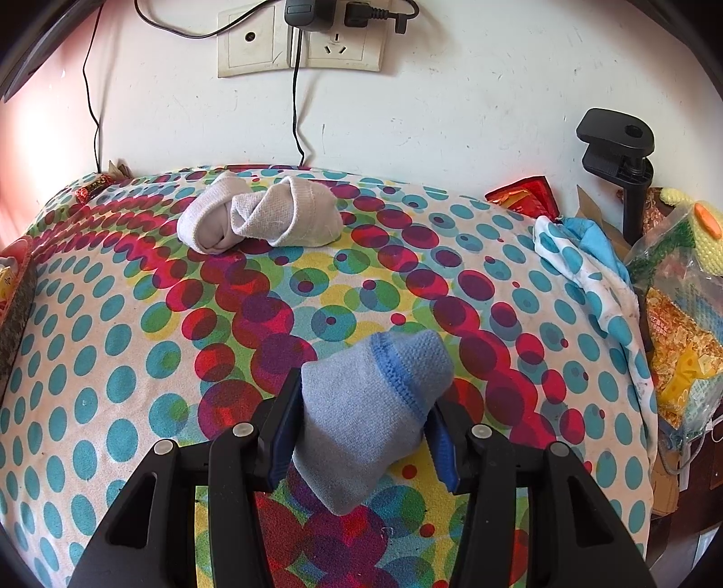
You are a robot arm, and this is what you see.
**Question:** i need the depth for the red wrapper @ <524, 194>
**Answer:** About 23.7 cm.

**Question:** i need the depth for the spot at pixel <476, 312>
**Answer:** About 16.3 cm.

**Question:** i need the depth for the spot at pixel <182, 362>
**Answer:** About 12.5 cm.

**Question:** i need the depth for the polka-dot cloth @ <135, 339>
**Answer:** About 12.8 cm.

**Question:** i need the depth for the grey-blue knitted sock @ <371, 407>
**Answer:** About 8.0 cm.

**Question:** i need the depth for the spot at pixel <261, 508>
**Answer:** About 8.7 cm.

